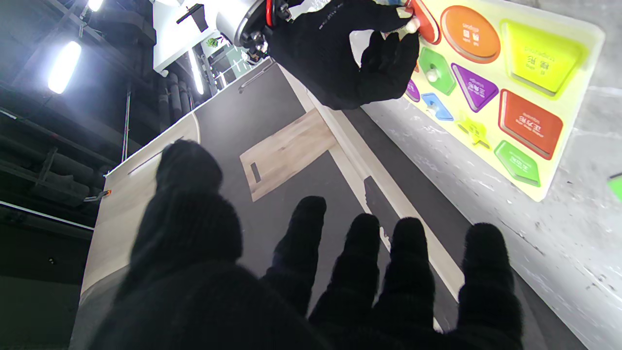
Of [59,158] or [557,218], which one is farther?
[59,158]

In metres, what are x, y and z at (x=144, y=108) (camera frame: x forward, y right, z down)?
(3.194, -2.045, -0.770)

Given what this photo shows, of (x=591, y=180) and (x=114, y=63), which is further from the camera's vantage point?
(x=114, y=63)

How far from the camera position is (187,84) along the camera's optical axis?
3.75 m

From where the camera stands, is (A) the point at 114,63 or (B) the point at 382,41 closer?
(B) the point at 382,41

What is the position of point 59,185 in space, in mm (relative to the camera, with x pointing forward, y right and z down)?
(2280, -2208, 120)

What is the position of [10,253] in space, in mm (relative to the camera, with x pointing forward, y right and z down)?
(1858, -2167, 586)

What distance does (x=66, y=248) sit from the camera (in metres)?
2.20

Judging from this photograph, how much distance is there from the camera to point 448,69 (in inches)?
9.50

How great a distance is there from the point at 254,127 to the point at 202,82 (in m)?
3.17

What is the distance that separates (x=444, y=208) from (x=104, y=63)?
3704 mm

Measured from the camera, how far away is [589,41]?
0.417 ft

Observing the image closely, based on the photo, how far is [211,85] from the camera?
3635 mm

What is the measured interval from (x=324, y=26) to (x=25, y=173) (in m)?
3.01

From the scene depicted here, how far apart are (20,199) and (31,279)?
0.73 m

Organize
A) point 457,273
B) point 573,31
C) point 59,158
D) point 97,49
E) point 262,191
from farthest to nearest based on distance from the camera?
point 97,49, point 59,158, point 262,191, point 457,273, point 573,31

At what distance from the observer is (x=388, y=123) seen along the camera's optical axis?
49.7cm

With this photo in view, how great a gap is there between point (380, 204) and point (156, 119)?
137.13 inches

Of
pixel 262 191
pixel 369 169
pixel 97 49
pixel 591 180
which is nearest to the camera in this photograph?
pixel 591 180

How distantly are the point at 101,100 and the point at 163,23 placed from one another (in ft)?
4.98

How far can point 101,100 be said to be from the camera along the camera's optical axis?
2.81m

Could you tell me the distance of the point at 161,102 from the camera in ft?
11.10

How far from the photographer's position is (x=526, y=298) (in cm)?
41.0
